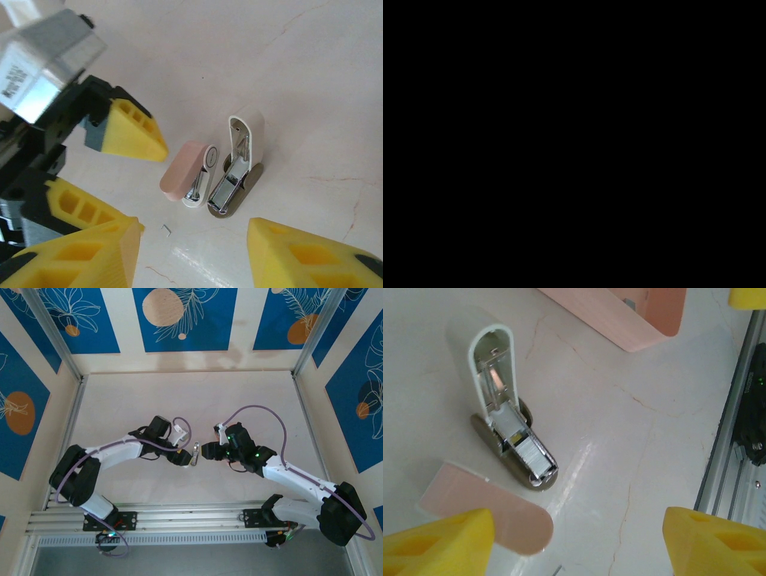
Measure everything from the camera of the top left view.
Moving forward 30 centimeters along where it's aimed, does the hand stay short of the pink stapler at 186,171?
Nope.
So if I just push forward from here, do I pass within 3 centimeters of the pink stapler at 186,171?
Nope.
